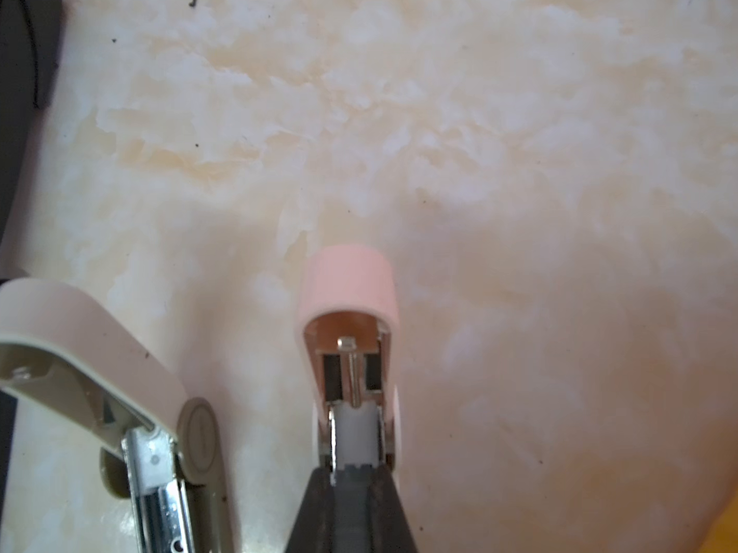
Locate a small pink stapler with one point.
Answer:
(350, 300)

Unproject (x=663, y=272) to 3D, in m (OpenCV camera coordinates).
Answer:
(0.112, -0.001, 0.141)

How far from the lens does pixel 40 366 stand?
0.069 metres

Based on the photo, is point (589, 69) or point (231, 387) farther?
point (589, 69)

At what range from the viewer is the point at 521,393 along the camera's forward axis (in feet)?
0.428

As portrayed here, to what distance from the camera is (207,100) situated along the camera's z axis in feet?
0.501

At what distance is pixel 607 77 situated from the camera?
157mm

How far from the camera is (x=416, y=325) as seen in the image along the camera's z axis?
0.443ft

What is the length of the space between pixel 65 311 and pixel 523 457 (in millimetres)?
143

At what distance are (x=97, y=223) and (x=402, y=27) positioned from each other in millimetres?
155

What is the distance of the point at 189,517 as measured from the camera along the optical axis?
0.105 meters

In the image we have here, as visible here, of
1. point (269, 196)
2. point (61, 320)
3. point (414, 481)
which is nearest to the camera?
point (61, 320)

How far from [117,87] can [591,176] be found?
0.208 metres

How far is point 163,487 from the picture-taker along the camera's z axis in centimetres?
10.4

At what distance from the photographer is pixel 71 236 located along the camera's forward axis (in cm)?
13.9

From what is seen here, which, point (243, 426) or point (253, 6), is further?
point (253, 6)

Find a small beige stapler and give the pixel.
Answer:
(94,354)

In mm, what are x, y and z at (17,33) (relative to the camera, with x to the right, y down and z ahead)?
(-145, -94, 137)

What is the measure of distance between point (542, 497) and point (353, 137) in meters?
0.147
